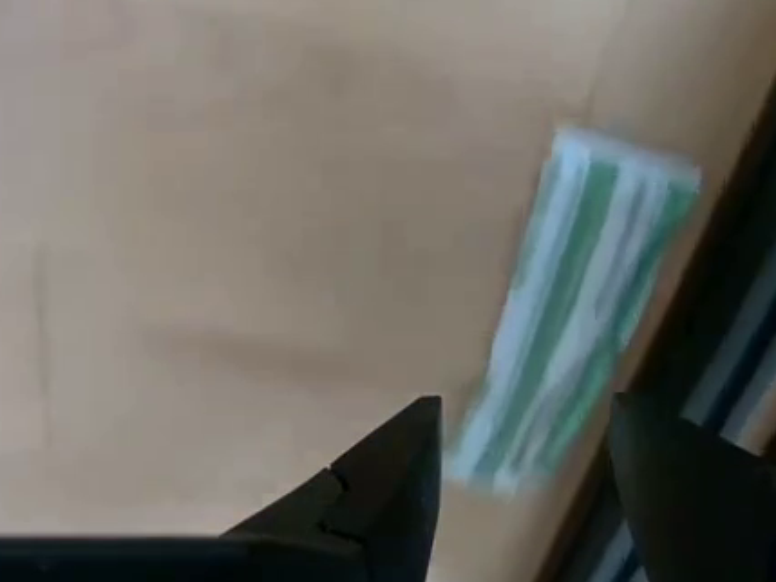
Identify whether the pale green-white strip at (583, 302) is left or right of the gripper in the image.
right

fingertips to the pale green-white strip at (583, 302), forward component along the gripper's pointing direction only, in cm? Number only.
2.8

